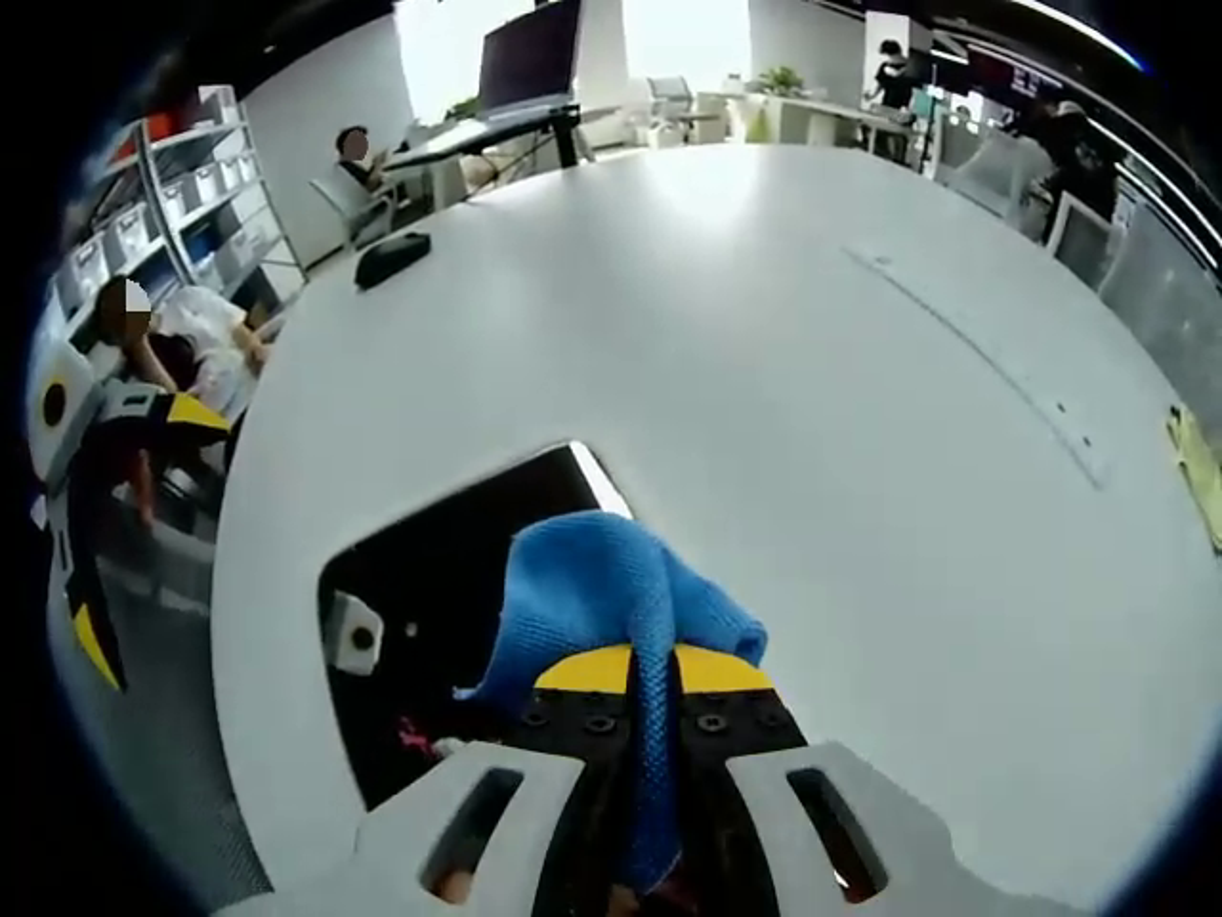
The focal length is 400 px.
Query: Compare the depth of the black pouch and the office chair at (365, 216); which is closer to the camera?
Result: The black pouch.
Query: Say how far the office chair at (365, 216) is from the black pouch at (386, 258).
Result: About 80.6 inches.
